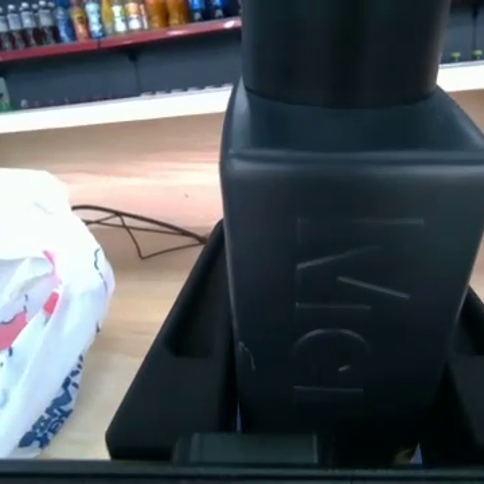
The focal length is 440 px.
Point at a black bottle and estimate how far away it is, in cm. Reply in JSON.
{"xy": [360, 170], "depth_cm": 5.4}
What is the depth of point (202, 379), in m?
0.073
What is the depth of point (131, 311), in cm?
39.4
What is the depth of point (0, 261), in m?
0.390
